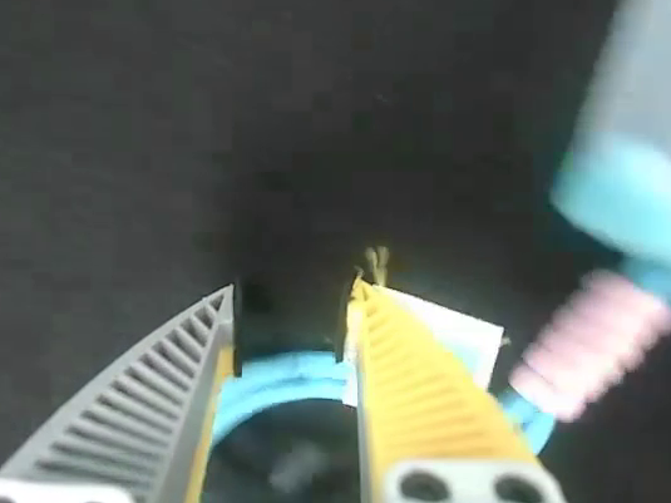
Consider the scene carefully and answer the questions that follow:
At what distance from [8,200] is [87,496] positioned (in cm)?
7.1

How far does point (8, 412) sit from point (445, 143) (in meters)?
0.12

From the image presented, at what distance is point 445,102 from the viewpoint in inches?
4.36

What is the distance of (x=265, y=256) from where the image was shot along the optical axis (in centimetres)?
12.1

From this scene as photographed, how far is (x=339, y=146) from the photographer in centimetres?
11.3

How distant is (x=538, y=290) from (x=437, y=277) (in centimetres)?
2.2

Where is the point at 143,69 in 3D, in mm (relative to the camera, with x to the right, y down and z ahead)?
(-37, -35, 107)

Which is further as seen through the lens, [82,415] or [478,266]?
[478,266]

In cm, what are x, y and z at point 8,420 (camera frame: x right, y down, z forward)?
(-7.8, 4.0, 13.4)

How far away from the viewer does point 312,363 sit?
0.434 ft

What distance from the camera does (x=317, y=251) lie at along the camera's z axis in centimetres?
12.1

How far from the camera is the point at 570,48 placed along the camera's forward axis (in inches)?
4.31

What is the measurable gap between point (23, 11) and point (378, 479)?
0.10m

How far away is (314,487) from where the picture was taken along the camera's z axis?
0.15 meters

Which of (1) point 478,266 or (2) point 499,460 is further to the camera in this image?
(1) point 478,266

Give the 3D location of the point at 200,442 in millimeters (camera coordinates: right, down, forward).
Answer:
(-24, 33, 100)

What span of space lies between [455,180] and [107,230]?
73mm

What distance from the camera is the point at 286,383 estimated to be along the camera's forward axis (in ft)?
0.44

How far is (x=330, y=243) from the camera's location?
12.1 cm

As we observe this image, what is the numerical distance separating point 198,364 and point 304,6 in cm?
6.9

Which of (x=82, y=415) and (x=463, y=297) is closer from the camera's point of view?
(x=82, y=415)
